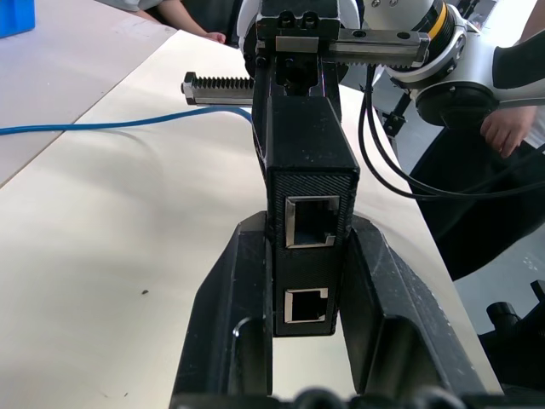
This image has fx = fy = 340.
box position in the image: (x=311, y=163)
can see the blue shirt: False
